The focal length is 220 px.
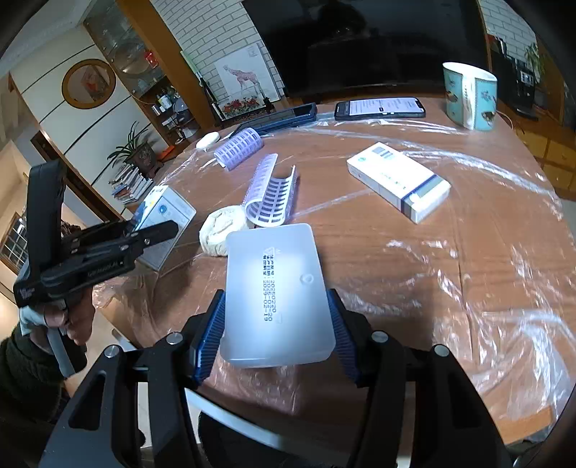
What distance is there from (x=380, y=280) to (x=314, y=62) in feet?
4.03

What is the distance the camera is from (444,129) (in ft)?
0.66

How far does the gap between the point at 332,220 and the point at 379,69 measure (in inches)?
46.14

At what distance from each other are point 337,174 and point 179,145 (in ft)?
6.52

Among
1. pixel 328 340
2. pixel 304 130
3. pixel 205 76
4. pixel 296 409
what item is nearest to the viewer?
pixel 328 340

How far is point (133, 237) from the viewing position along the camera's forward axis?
0.16 m

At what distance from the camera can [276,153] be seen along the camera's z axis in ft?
0.98

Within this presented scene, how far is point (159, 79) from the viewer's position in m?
1.27

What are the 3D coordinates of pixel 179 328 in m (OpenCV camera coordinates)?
(-0.093, 0.082, 0.187)

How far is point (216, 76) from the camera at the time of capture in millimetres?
1371

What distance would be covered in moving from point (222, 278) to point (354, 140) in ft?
0.74

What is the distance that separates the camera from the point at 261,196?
0.18m

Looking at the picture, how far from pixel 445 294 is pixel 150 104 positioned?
2.28 metres

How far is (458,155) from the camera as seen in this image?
17.1 cm

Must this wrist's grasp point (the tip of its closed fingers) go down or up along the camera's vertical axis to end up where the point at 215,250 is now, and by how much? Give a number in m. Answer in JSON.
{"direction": "up", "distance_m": 0.029}

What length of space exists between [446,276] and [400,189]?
0.08 meters

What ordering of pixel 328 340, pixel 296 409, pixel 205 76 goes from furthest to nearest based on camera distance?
pixel 205 76 > pixel 296 409 > pixel 328 340

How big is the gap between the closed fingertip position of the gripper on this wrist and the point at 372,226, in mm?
101

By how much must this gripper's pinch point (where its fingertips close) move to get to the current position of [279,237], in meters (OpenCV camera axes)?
(0.000, -0.039, 0.002)

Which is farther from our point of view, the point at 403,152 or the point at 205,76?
the point at 205,76

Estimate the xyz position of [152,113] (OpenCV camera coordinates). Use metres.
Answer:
(-1.146, -1.193, 1.556)

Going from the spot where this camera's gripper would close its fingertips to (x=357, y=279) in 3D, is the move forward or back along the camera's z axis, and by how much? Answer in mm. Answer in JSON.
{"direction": "forward", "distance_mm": 22}

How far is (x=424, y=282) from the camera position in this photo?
0.13 metres

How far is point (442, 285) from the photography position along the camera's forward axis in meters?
0.12

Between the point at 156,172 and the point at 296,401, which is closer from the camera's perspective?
the point at 296,401

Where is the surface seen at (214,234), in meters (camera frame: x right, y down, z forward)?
(-0.058, -0.008, 0.200)

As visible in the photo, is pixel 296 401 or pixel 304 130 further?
pixel 304 130
